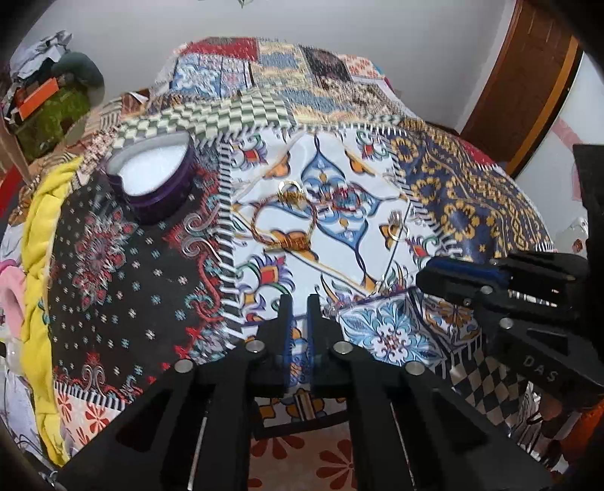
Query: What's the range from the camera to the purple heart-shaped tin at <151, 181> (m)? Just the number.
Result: 0.163
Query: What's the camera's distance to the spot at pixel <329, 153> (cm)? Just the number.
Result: 23.3
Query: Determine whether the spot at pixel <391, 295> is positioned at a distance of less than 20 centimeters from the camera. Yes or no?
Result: Yes.
